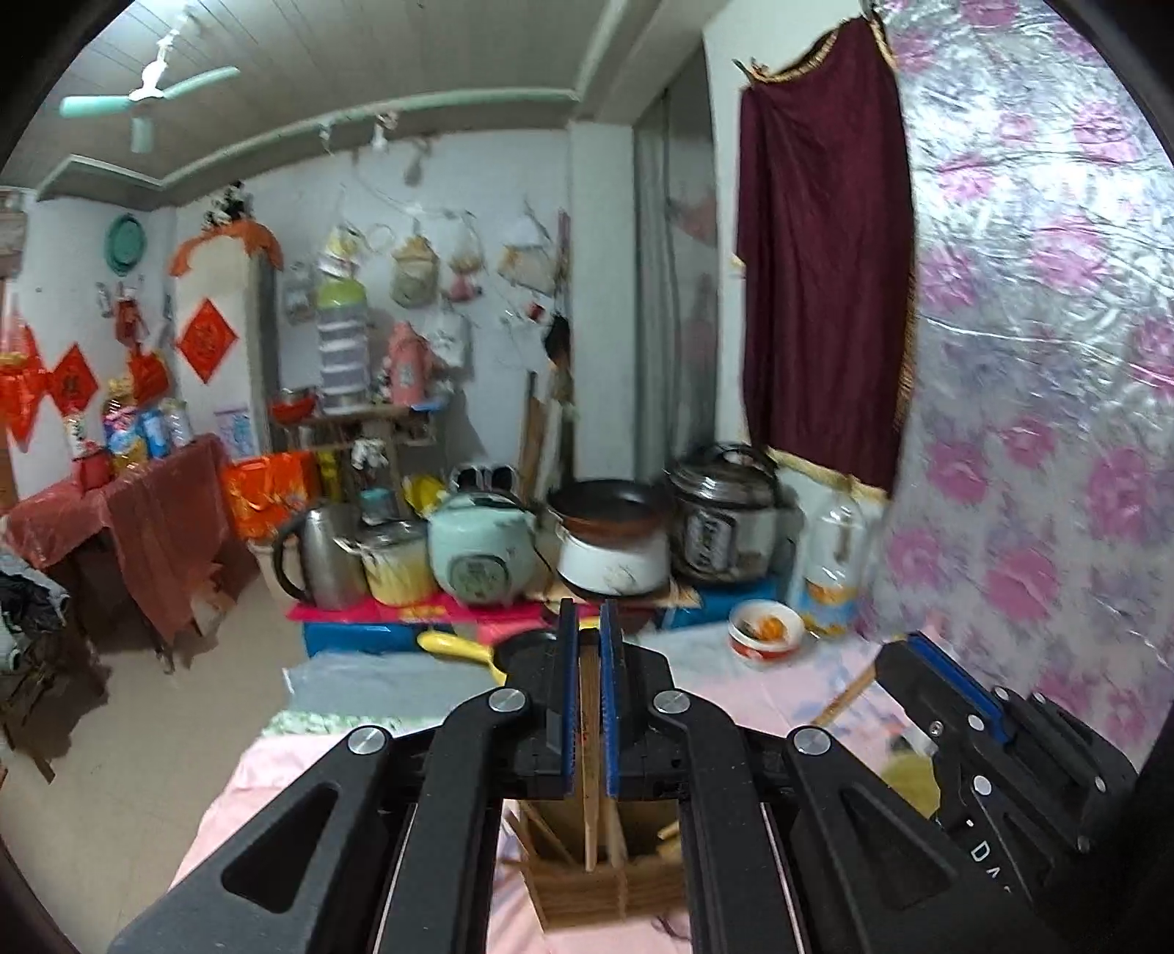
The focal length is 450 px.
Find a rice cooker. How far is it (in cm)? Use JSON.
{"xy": [727, 498], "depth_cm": 86.7}
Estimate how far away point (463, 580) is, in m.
0.827
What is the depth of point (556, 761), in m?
0.067
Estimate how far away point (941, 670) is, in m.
0.111
